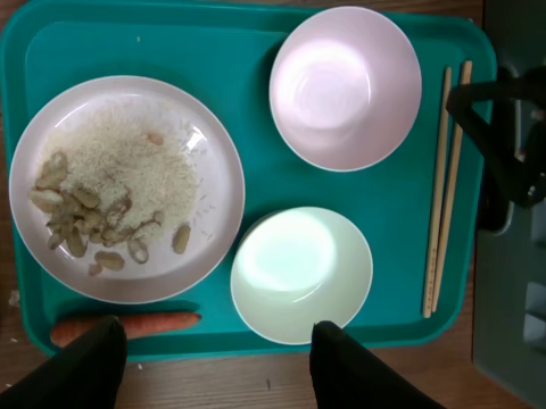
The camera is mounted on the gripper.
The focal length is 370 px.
Input: Tell me how far the end effector's fingertips are from the round white plate @ x=151, y=282.
A: 9 inches
B: 19 inches
C: 5 inches
D: 2 inches
Output: A
Input: How far off is the chopstick @ x=466, y=63 from the fingertips in each gripper direction?
A: right 9 inches / up 2 inches / forward 11 inches
B: right 9 inches / down 2 inches / forward 11 inches
C: left 9 inches / down 2 inches / forward 11 inches
D: left 9 inches / up 2 inches / forward 11 inches
Output: A
